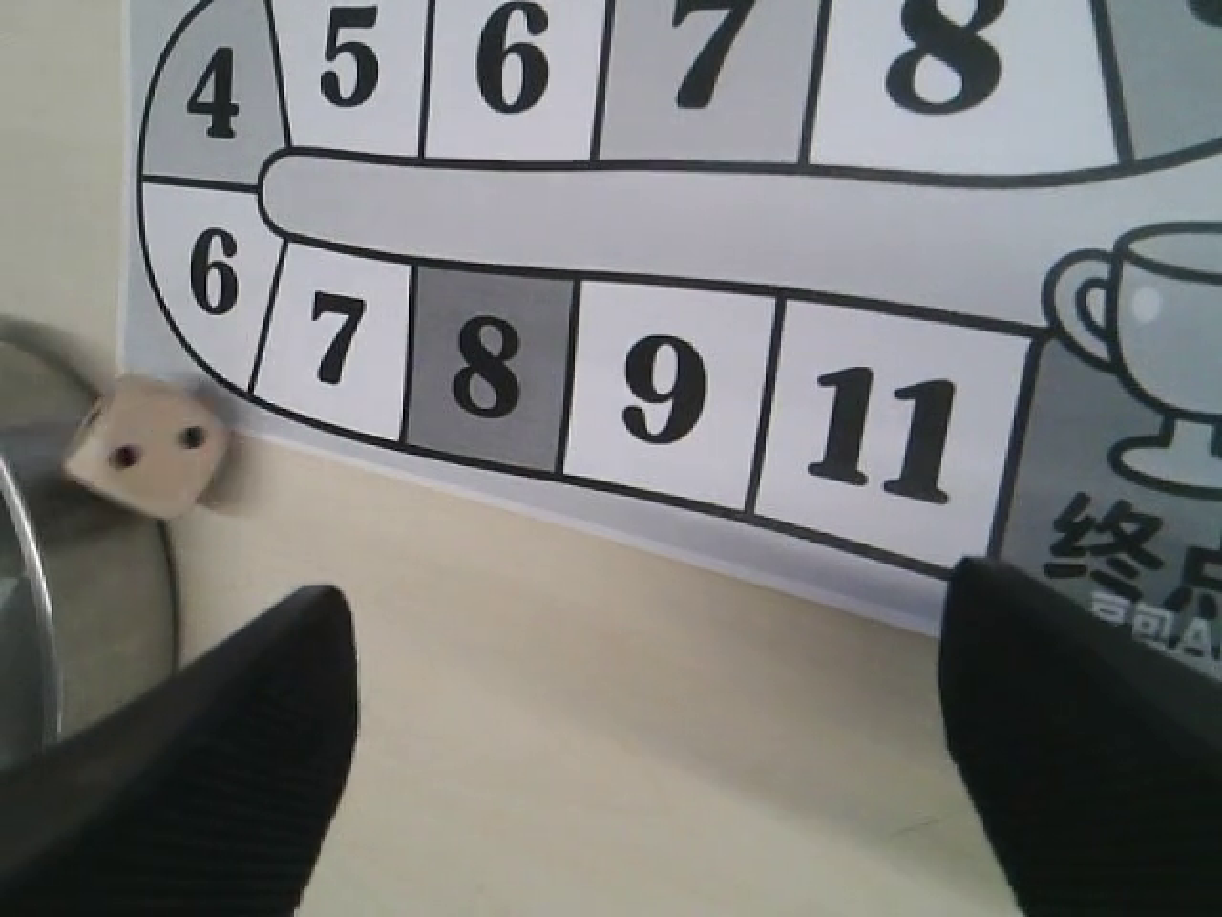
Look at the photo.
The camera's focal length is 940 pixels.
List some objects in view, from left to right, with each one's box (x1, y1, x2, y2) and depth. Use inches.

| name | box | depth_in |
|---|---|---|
| metal bowl | [0, 340, 178, 768] | 9.8 |
| wooden dice | [63, 374, 229, 520] | 9.8 |

